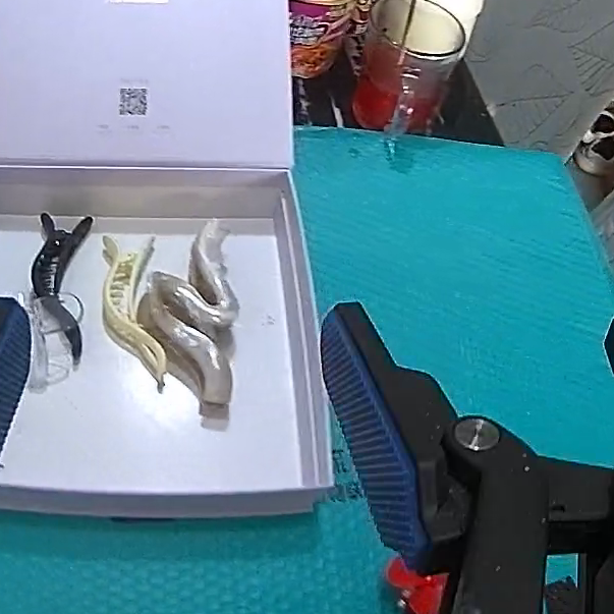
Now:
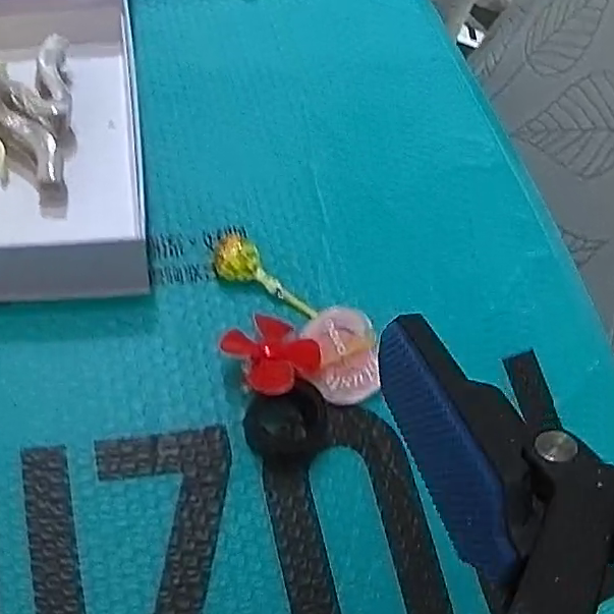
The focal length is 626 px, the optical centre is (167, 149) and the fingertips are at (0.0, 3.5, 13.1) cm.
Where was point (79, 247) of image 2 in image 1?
[248, 480]
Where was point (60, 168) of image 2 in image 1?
[230, 386]
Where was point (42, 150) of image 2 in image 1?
[208, 364]
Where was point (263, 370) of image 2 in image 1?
[421, 598]
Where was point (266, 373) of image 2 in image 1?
[423, 600]
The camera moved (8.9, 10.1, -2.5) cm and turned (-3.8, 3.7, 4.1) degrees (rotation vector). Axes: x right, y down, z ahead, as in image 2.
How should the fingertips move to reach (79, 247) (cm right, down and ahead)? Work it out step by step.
In image 1: (248, 480)
Lens distortion: too large to triangulate
Depth ≈ 32.0 cm
Right of the camera = (x - centre x) · depth / focal length = (79 - 167) · 32.0 / 626 = -4.5 cm
Down from the camera = (y - centre y) · depth / focal length = (247 - 149) · 32.0 / 626 = 5.0 cm
Offset = (right, down, depth) - fingertips = (-4.5, 5.0, 32.0) - (0.0, 3.5, 13.1) = (-4.5, 1.5, 18.9) cm
Between the fingers? no
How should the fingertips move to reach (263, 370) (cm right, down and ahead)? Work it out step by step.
In image 1: (421, 598)
Lens distortion: too large to triangulate
Depth ≈ 30.1 cm
Right of the camera ≈ 4.8 cm
Down from the camera ≈ 11.2 cm
Offset = (right, down, depth) - fingertips = (4.8, 11.2, 30.1) - (0.0, 3.5, 13.1) = (4.8, 7.7, 17.0) cm
Between the fingers? no
